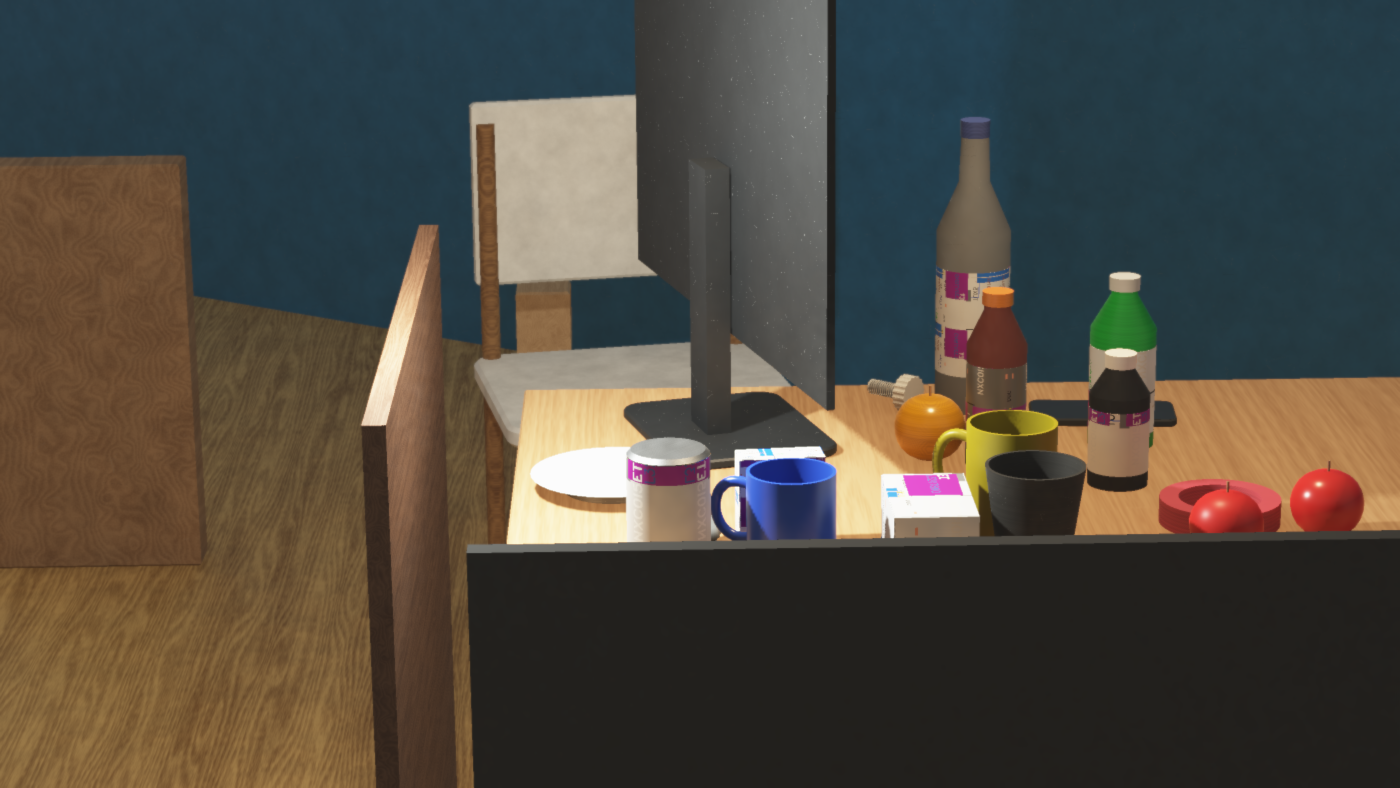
Q: Which sits further from the lens, the spot at pixel [647, 643] or the monitor at [740, 208]? Return JSON.
A: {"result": "monitor at [740, 208]"}
Q: The bolt at [898, 389] is how far from the camera? Measure in feet. Return JSON.
A: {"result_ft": 10.4}
Q: The can at [668, 491] — depth? Measure in feet. Return JSON.
A: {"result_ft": 8.8}
Q: depth of the spot at pixel [760, 482]
Measure in feet. Return JSON.
A: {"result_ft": 8.8}
Q: Report the depth value at the mug at [783, 500]. Measure in feet. Return JSON.
A: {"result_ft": 8.8}
Q: closer to camera: the spot at pixel [792, 529] or the spot at pixel [927, 377]? Return JSON.
A: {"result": "spot at pixel [792, 529]"}
Q: How far away from the viewer does the spot at pixel [738, 247] sit? Measure in feet. Return JSON.
A: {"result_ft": 9.9}
Q: How far off is the spot at pixel [744, 50] from whoever took this picture? Measure in feet. Return JSON.
A: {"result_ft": 9.7}
